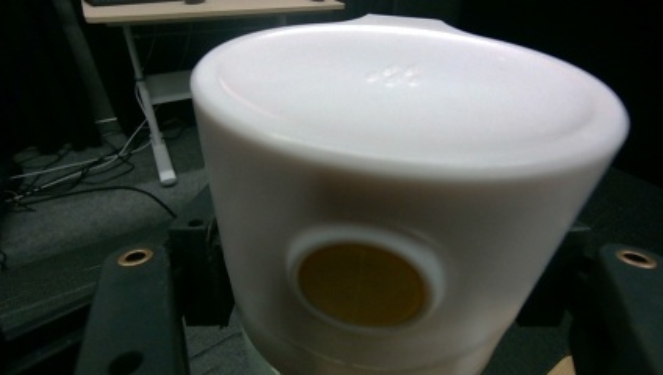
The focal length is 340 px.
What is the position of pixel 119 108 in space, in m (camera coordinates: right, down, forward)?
(-1.078, -0.403, 1.712)

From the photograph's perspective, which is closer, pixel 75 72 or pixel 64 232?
pixel 64 232

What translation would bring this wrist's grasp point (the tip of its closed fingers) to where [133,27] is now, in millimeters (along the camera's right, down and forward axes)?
(-891, -716, 1385)

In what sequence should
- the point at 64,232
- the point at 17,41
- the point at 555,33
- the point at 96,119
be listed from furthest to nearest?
the point at 96,119, the point at 17,41, the point at 64,232, the point at 555,33

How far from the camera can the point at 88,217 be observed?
130.6cm

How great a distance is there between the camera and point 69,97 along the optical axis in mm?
1624

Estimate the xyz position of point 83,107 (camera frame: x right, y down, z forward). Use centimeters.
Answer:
(-122.1, -39.8, 165.6)

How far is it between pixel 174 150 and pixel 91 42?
584mm

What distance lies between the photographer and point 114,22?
117.5 cm

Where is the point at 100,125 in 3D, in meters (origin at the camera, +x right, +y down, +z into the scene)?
(-1.222, -0.329, 1.782)

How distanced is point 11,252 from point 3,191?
395 millimetres

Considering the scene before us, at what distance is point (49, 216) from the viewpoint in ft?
4.278

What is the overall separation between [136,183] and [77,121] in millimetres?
549

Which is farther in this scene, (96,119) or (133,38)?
(96,119)

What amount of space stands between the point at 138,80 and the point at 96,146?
1.667 feet

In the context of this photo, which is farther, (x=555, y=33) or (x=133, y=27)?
(x=133, y=27)

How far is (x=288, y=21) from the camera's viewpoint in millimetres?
1693

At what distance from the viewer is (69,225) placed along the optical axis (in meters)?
1.267

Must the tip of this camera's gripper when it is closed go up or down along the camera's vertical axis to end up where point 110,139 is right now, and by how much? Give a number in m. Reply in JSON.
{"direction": "up", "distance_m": 0.255}

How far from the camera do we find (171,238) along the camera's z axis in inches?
3.04

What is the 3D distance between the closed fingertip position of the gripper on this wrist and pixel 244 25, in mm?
1811

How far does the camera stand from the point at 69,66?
5.106 feet

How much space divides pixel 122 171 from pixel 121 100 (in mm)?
396

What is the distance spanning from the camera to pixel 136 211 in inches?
52.89

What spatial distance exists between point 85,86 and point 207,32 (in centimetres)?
65.8

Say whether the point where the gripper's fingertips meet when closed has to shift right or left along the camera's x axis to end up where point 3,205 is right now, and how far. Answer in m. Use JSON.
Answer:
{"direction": "left", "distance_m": 1.317}

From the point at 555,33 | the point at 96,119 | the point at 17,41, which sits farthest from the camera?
the point at 96,119
